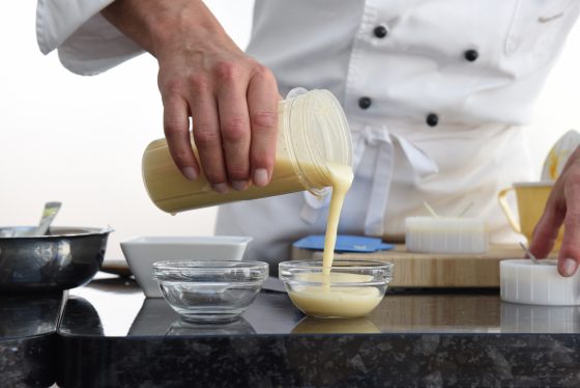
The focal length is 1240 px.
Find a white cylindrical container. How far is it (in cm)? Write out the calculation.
Pixel: (445, 234)
Edge pixels: (405, 233), (487, 236)
Size in pixels = sqrt((487 - 405)^2 + (236 - 233)^2) = 82 px
True size ≈ 8.8 cm
Distance from the camera = focal length * true size / size in pixels = 1240 * 8.8 / 82 = 133.1 cm
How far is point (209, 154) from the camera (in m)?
1.00
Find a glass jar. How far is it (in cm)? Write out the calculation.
Pixel: (291, 168)
Edge pixels: (148, 193), (349, 131)
Size in pixels = sqrt((349 - 148)^2 + (193 - 131)^2) = 210 px
True size ≈ 17.7 cm
Distance from the camera = focal length * true size / size in pixels = 1240 * 17.7 / 210 = 104.5 cm
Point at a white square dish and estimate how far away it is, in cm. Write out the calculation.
Pixel: (177, 251)
Edge pixels: (127, 262), (251, 240)
Size in pixels = sqrt((251 - 127)^2 + (262 - 240)^2) = 126 px
True size ≈ 11.3 cm
Distance from the camera = focal length * true size / size in pixels = 1240 * 11.3 / 126 = 111.2 cm
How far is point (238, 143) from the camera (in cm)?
98.9
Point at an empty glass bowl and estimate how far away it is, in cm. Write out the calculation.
Pixel: (209, 287)
Edge pixels: (160, 287), (261, 286)
Size in pixels = sqrt((261 - 160)^2 + (287 - 286)^2) = 101 px
True size ≈ 8.1 cm
Distance from the camera = focal length * true size / size in pixels = 1240 * 8.1 / 101 = 99.4 cm
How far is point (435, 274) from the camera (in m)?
1.22
